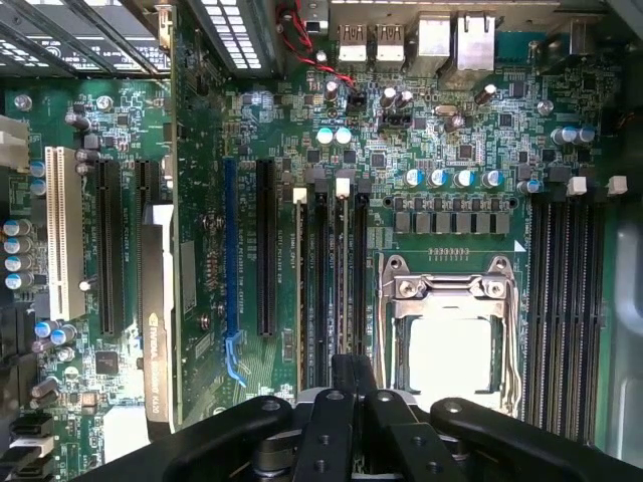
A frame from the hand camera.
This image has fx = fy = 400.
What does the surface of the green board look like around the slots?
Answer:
It is densely covered with fine traces, pale printed markings and tiny components.
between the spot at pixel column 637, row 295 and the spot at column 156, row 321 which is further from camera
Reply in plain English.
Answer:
Out of the spot at pixel column 637, row 295 and the spot at column 156, row 321, the one further from the camera is the spot at pixel column 637, row 295.
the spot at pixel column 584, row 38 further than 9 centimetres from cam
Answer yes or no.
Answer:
yes
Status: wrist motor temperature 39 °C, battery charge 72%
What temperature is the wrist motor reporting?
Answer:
39 °C
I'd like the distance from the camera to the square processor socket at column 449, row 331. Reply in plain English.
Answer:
The photo places the square processor socket at column 449, row 331 at a depth of 20.5 centimetres.
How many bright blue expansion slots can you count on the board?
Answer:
Just one
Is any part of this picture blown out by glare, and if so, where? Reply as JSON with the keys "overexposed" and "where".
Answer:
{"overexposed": true, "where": "the shiny square inside the metal frame"}
